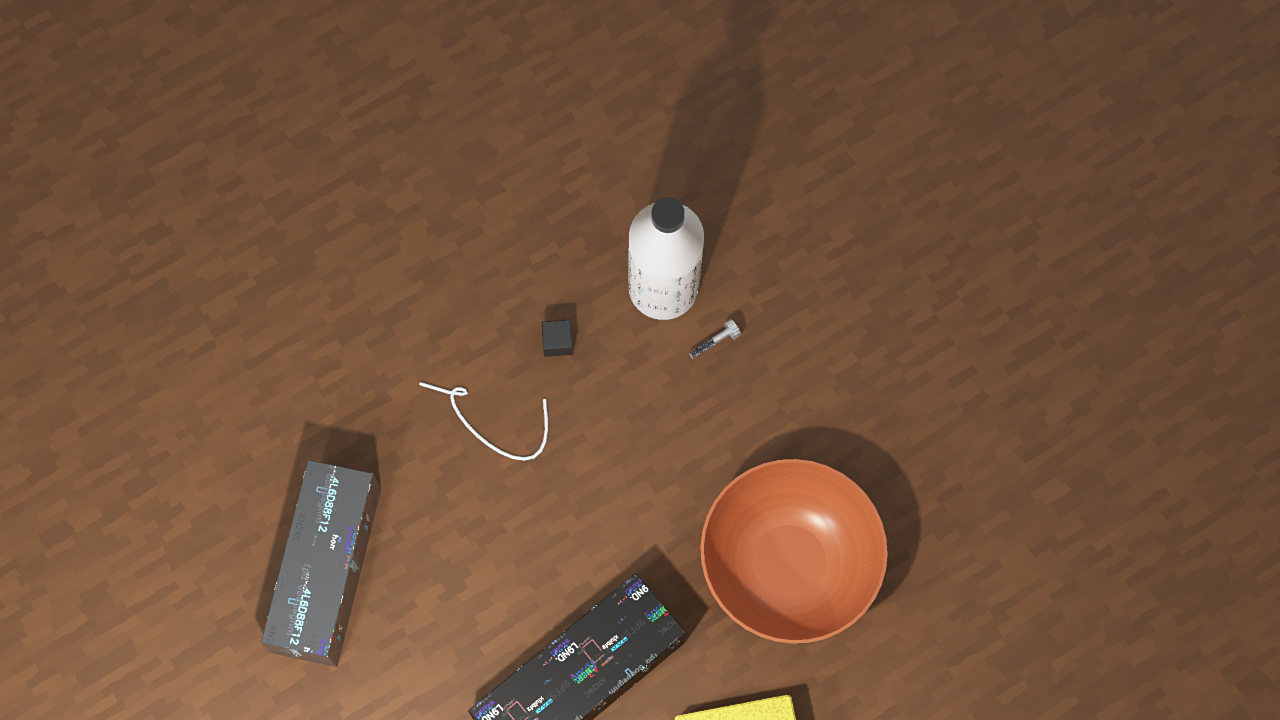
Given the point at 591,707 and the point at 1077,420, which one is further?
the point at 1077,420

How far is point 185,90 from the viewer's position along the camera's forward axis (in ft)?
7.33

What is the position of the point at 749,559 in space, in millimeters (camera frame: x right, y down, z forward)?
(105, 191, 2103)

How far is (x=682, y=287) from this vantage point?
2083 mm

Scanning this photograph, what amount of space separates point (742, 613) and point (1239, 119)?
2.383 ft

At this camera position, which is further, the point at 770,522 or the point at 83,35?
the point at 83,35

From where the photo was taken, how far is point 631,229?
6.671 feet

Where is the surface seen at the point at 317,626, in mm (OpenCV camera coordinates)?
(-296, 244, 2014)

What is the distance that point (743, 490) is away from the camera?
6.843 ft

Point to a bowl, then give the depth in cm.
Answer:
[794,551], 210.6 cm

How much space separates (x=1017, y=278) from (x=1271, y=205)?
0.890ft

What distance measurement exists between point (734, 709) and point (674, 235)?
44.1 centimetres

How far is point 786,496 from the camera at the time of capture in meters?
2.11

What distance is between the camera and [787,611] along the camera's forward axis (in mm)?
2086

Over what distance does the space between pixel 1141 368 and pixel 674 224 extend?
51.8 cm

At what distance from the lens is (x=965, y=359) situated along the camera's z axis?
2163 millimetres

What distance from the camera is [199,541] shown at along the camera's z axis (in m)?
2.11
